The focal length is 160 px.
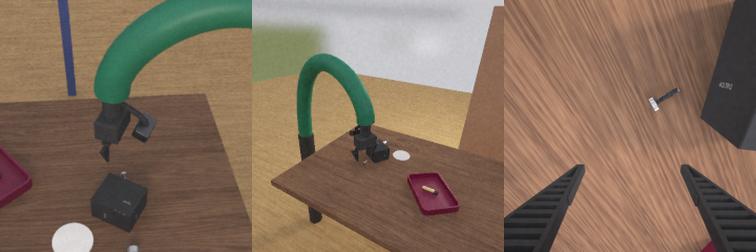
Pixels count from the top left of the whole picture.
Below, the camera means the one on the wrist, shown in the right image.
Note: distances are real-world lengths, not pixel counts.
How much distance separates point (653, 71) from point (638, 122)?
0.174ft

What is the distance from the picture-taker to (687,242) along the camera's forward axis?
0.238m

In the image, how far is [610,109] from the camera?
162mm

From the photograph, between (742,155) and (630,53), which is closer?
(630,53)

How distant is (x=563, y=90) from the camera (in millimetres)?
156

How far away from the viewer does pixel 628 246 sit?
9.65 inches

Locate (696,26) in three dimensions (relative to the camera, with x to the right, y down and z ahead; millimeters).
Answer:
(57, -85, 133)

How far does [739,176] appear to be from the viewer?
0.624 feet

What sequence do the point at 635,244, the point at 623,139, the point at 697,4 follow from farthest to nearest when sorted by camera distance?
the point at 635,244 → the point at 623,139 → the point at 697,4

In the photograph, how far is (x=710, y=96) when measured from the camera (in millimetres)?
146

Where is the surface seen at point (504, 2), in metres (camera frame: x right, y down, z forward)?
(-0.105, -0.103, 0.130)

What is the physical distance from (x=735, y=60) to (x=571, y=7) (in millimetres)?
138

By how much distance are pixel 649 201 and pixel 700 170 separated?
0.078 metres

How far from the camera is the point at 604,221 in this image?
22.5cm

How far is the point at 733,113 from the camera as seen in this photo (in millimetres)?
112

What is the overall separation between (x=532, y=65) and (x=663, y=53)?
12.3 centimetres
